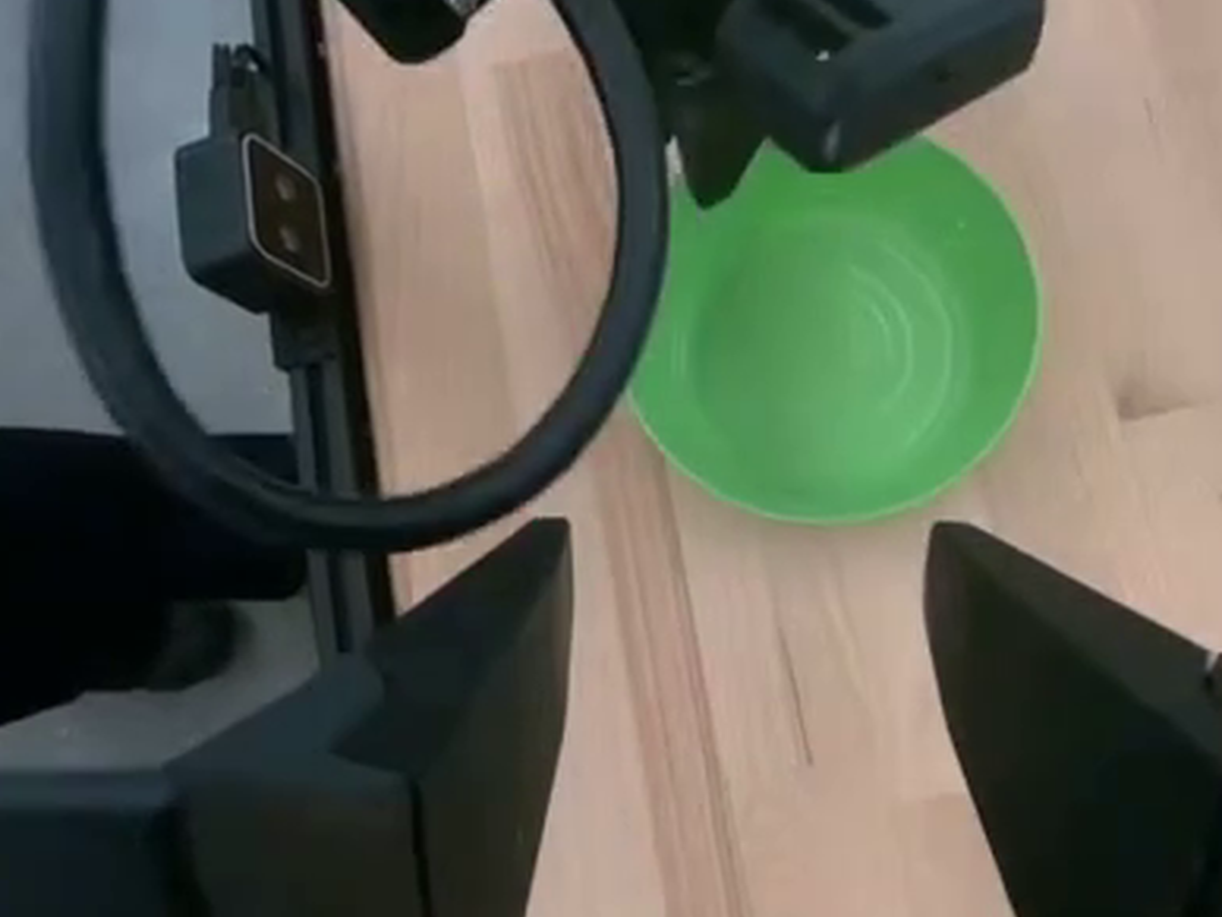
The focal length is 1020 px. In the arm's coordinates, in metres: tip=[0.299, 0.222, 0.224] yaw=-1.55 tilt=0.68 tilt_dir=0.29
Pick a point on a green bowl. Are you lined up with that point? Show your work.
Green bowl: pixel (836, 370)
Going straight down, the gripper lands at: (851, 676)
Offset right in the picture ≈ 0.001 m
Offset up in the picture ≈ 0.096 m
Picture right, in the arm's axes = (cos(yaw), sin(yaw)) = (cos(-1.55), sin(-1.55)) = (0.021, -1.000)
Picture up, in the arm's axes = (-sin(yaw), cos(yaw)) = (1.000, 0.021)
Move = offset right × picture right + offset up × picture up = 0.001 × (0.021, -1.000) + 0.096 × (1.000, 0.021) = (0.096, 0.001) m
New position = tip + move = (0.299, 0.222) + (0.096, 0.001) = (0.395, 0.223) m
Distance to move = √(0.096² + 0.001²) = 0.096 m
Lined up (within 0.02 m)? 0.096 ≥ 0.02, so no
